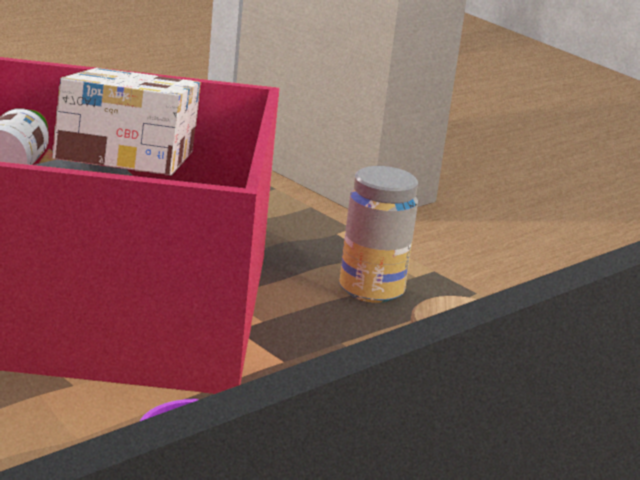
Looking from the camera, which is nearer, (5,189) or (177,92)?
(5,189)

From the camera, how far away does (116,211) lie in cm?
93.8

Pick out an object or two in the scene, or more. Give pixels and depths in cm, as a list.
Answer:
- bottle (22,136): 103.9 cm

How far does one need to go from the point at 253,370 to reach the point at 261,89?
0.886 feet

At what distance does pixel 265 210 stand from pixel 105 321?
0.741 feet

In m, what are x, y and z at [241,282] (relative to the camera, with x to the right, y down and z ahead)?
(-0.058, 0.032, 0.957)

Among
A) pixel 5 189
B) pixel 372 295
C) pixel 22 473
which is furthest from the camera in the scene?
pixel 372 295

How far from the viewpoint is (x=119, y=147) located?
3.270 feet

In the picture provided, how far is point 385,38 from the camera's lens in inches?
112.84

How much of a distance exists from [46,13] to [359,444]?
400.4 centimetres

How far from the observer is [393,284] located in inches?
45.72

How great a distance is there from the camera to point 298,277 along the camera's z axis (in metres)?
1.202

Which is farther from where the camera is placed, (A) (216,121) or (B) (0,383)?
(A) (216,121)

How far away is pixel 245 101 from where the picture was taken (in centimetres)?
116.4

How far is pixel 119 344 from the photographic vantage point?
98.2 cm

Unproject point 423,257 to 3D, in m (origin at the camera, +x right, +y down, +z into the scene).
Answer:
(0.231, 0.039, 2.870)

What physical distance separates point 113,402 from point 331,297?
0.884ft

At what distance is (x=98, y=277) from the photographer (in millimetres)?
960
